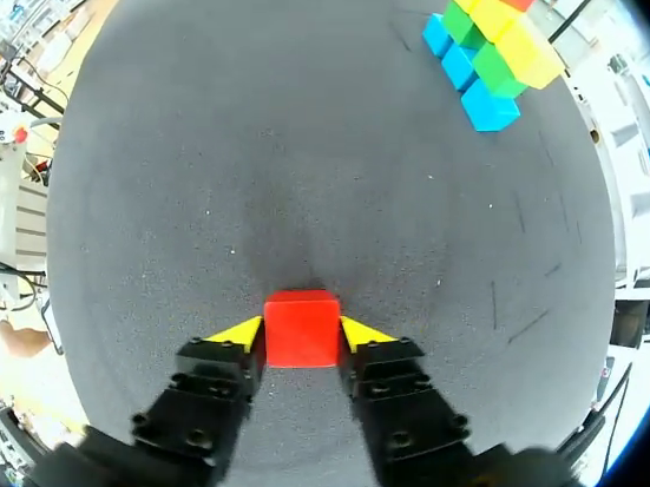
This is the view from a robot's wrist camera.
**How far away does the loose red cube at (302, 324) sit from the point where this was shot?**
9.4 centimetres

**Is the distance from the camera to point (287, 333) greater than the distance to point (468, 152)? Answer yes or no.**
no

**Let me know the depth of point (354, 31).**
14.5 centimetres

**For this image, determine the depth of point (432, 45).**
14.6 centimetres

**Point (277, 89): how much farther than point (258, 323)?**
3.9 centimetres

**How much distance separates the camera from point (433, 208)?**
13.9 centimetres

